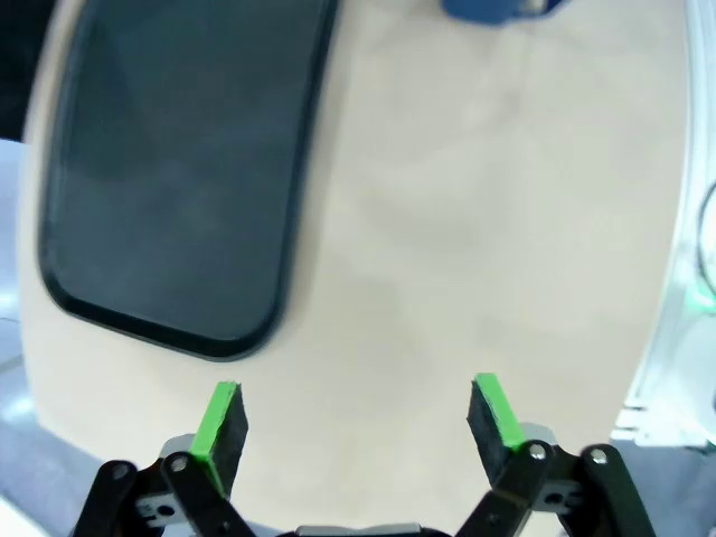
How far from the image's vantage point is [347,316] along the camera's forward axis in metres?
0.283

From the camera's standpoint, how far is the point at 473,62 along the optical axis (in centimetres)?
24.0

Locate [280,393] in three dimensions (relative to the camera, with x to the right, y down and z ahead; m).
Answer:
(-0.060, 0.092, 0.303)

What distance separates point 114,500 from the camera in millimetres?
76

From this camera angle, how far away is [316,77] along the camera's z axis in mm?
250

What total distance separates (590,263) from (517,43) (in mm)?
163

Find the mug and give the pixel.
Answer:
[492, 10]

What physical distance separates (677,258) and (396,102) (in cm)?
36.4

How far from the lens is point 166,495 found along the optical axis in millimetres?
86

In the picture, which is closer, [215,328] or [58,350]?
[215,328]

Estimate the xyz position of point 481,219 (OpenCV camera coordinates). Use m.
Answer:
(0.082, -0.037, 0.258)

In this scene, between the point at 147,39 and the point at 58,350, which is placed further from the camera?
the point at 58,350

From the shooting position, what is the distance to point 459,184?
256 mm

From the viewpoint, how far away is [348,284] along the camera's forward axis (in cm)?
27.9

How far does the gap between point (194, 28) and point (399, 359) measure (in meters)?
0.301

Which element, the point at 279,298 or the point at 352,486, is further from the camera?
the point at 352,486

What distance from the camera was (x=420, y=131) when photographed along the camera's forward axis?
25.4 centimetres

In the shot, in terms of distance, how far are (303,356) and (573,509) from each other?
0.230 meters
